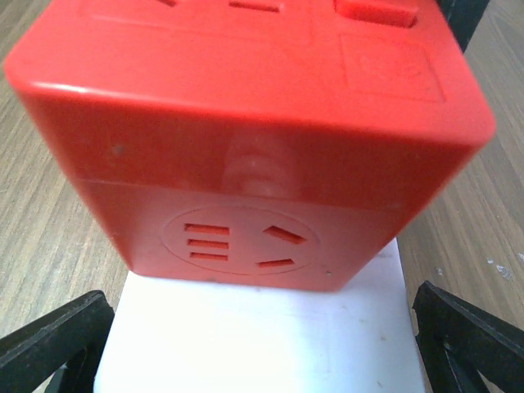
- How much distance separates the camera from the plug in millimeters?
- That's 36 mm.
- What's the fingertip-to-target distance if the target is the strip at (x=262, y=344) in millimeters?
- The strip is 18 mm away.
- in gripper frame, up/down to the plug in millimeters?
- Should be 63 mm up.
